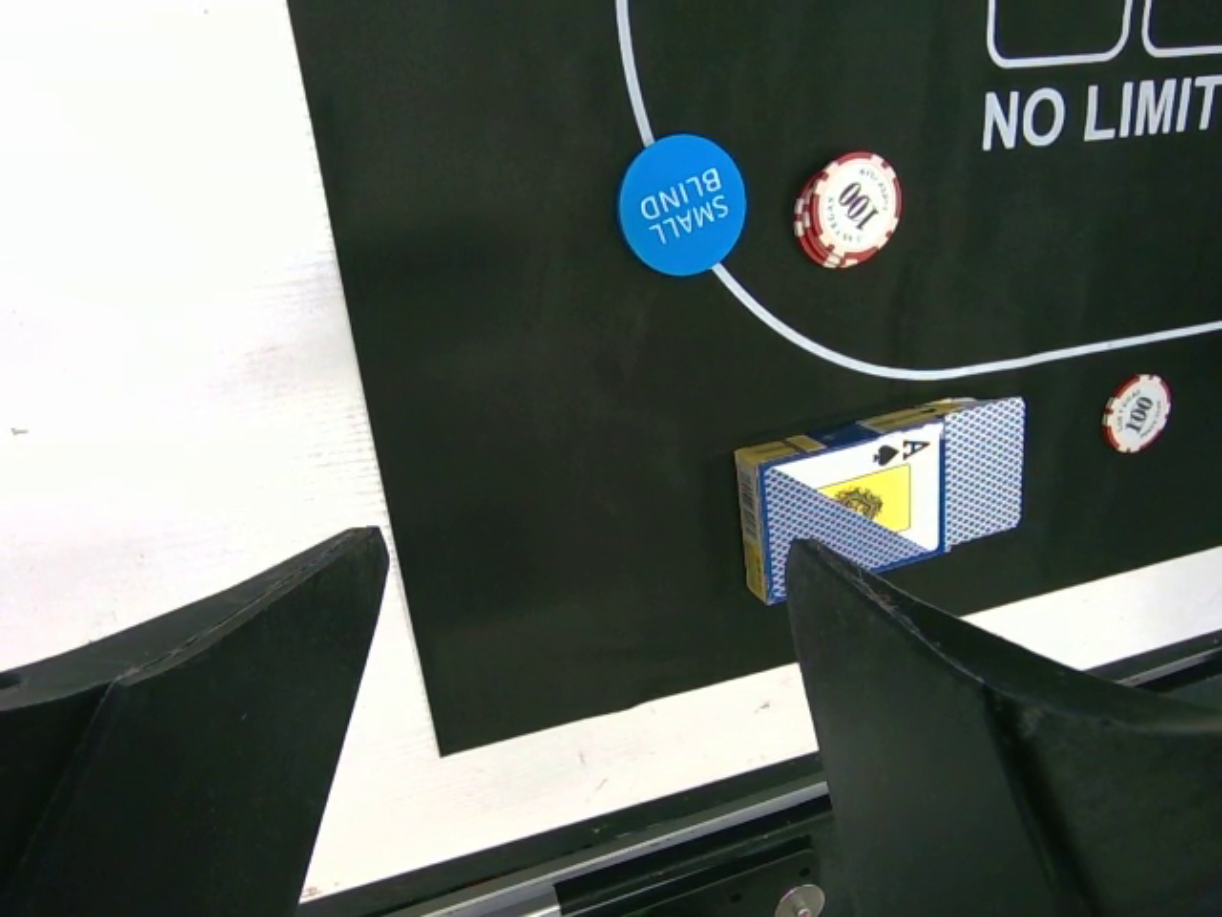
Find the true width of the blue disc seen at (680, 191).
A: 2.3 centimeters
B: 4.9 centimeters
B
